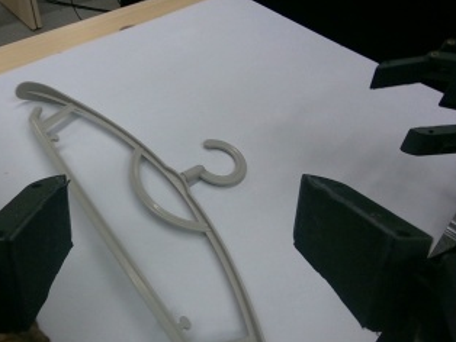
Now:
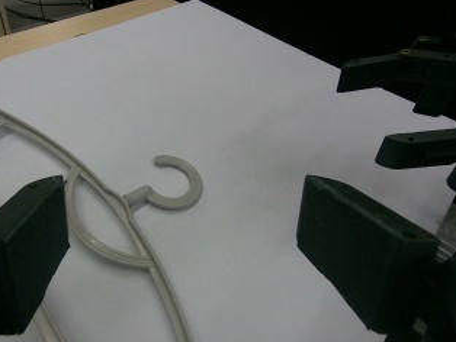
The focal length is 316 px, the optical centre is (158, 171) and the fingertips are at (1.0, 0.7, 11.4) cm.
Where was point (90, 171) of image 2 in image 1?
[151, 152]
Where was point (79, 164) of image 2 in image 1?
[141, 145]
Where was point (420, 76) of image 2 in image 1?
[446, 75]
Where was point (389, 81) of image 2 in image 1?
[419, 79]
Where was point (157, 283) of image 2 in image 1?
[214, 245]
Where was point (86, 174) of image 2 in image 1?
[148, 154]
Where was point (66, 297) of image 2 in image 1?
[140, 252]
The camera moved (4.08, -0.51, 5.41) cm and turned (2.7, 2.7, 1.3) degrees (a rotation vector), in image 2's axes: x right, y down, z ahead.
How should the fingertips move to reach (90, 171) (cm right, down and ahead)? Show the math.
Same point in image 1: (151, 152)
Lens distortion: small
With the camera's turn undone = (151, 152) rotated by (-2.7, -2.7, -1.3) degrees = (136, 167)
Parallax in x = 136 − 90 = 46 px
Pixels from centre = 136 − 158 = -22 px
Depth = (focal length × move right − pixels from centre × move ahead) ÷ parallax = (316 × 4.08 − (-22) × 5.41) ÷ 46 = (1289.28 − (-119.02)) ÷ 46 = 1408.3 ÷ 46 = 30.6 cm
Right of the camera = (x − centre x) × depth ÷ focal length = (90 − 158) × 30.6 ÷ 316 = -6.6 cm
Down from the camera = (y − centre y) × depth ÷ focal length = (171 − 171) × 30.6 ÷ 316 = 0.0 cm
Offset = (right, down, depth) − fingertips = (-6.6, 0.0, 30.6) − (1.0, 0.7, 11.4) = (-7.6, -0.7, 19.2) cm
Is that point where the fingertips would close? no
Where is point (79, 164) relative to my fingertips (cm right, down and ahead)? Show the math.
Same point in image 1: (141, 145)
Lens distortion: small
With the camera's turn undone = (141, 145) rotated by (-2.7, -2.7, -1.3) degrees = (126, 160)
Parallax in x = 126 − 79 = 47 px
Pixels from centre = 126 − 158 = -32 px
Depth = (focal length × move right − pixels from centre × move ahead) ÷ parallax = (316 × 4.08 − (-32) × 5.41) ÷ 47 = (1289.28 − (-173.12)) ÷ 47 = 1462.4 ÷ 47 = 31.1 cm
Right of the camera = (x − centre x) × depth ÷ focal length = (79 − 158) × 31.1 ÷ 316 = -7.8 cm
Down from the camera = (y − centre y) × depth ÷ focal length = (164 − 171) × 31.1 ÷ 316 = -0.7 cm
Offset = (right, down, depth) − fingertips = (-7.8, -0.7, 31.1) − (1.0, 0.7, 11.4) = (-8.8, -1.4, 19.7) cm
Is that point where the fingertips would close? no
